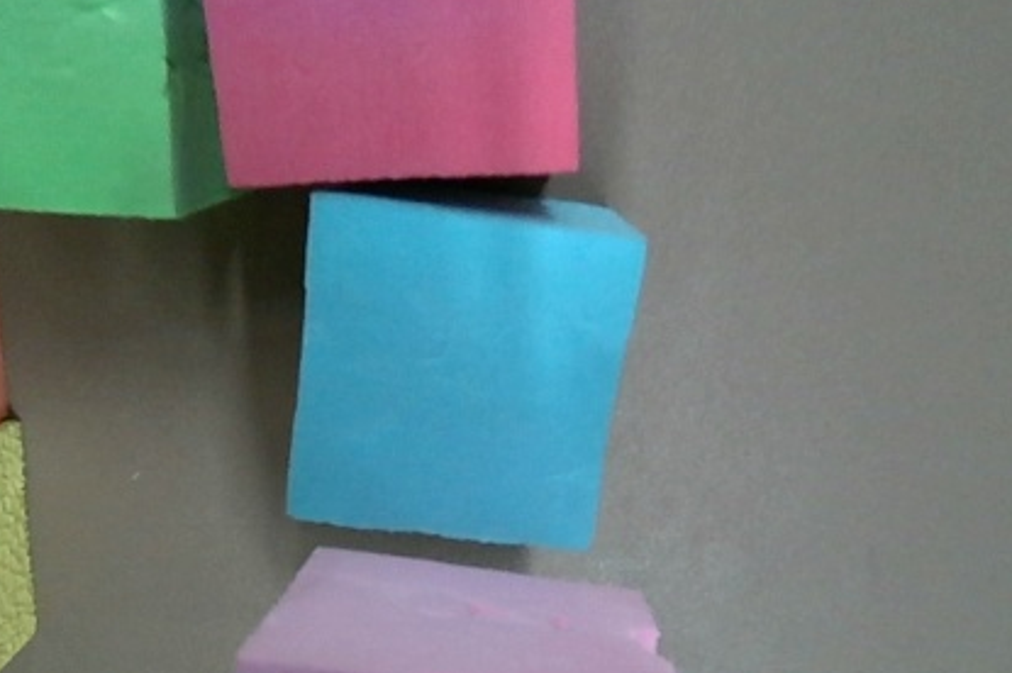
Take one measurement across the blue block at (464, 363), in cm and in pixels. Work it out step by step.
Real span ≈ 5.8 cm
Edge pixels: (301, 351), (620, 375)
Span in pixels = √((620 − 301)² + (375 − 351)²) = 320 px
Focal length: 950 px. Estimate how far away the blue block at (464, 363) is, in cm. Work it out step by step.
Distance from the camera = focal length × real span / span in pixels = 950 × 5.8 / 320 = 17.2 cm
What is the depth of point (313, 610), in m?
0.141
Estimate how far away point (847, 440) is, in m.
0.240
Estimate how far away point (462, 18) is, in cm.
15.1
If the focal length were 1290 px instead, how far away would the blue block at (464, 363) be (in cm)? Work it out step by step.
Distance from the camera = focal length × real span / span in pixels = 1290 × 5.8 / 320 = 23.4 cm
